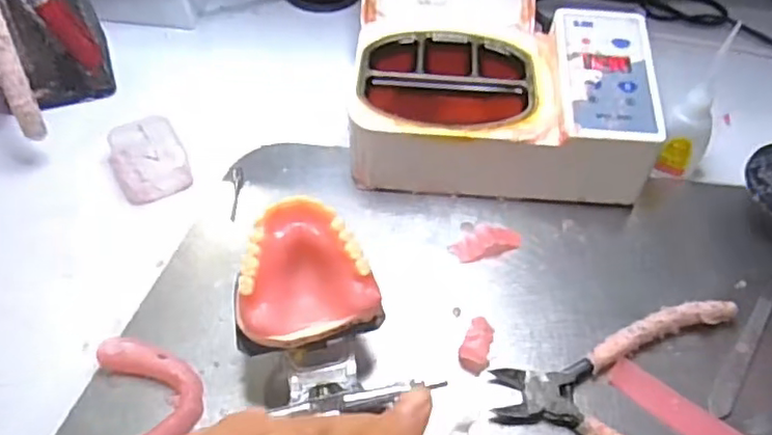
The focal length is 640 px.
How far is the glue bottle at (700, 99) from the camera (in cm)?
39.9
